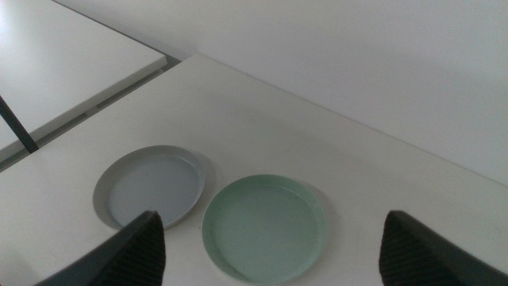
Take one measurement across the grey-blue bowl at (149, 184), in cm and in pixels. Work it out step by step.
Physical span ≈ 18.4 cm
Edges: (94, 187), (204, 187)
Span in the image = 204 − 94 = 110 px
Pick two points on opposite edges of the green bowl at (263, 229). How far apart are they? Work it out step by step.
Physical span ≈ 18.5 cm
Edges: (202, 230), (327, 230)
Span in the image = 327 − 202 = 125 px
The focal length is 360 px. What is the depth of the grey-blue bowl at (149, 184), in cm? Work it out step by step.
Depth = focal length × physical span ÷ span in the image = 360 × 18.4 ÷ 110 = 60.2 cm
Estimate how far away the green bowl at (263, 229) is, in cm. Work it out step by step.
Depth = focal length × physical span ÷ span in the image = 360 × 18.5 ÷ 125 = 53.3 cm
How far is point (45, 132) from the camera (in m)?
0.756
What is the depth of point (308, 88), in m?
0.739
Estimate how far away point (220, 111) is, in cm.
74.8
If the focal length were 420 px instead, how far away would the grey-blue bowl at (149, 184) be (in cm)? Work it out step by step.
Depth = focal length × physical span ÷ span in the image = 420 × 18.4 ÷ 110 = 70.3 cm
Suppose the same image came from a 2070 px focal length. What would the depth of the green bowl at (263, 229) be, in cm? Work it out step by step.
Depth = focal length × physical span ÷ span in the image = 2070 × 18.5 ÷ 125 = 306.4 cm
